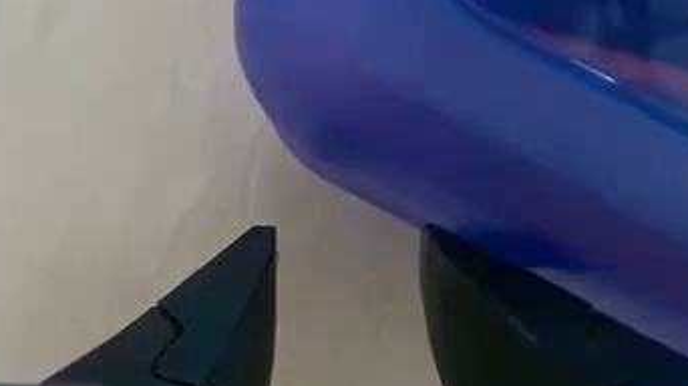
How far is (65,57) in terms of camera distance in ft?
0.39

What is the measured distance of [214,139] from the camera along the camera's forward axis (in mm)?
120

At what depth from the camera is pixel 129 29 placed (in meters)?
0.12

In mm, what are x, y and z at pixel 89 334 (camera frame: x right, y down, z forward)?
(-44, 25, 111)

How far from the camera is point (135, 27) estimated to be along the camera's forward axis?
0.12 meters

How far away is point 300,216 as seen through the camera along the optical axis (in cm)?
12.1

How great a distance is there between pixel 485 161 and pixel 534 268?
0.76 inches

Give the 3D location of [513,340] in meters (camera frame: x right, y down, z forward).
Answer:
(0.018, 0.016, 0.075)

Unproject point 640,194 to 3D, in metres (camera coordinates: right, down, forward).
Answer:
(0.038, 0.000, 0.090)

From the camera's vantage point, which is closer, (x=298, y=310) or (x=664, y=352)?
(x=664, y=352)

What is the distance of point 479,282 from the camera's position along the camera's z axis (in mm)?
85

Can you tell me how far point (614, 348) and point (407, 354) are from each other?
56mm

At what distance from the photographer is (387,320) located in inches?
4.76

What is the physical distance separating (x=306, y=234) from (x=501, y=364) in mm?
51

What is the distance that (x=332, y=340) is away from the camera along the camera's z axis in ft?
0.39

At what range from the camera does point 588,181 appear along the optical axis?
0.296ft

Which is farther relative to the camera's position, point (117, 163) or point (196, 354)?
point (117, 163)

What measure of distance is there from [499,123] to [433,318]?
0.100 feet

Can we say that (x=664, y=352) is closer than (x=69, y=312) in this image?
Yes

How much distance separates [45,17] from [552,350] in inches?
4.13
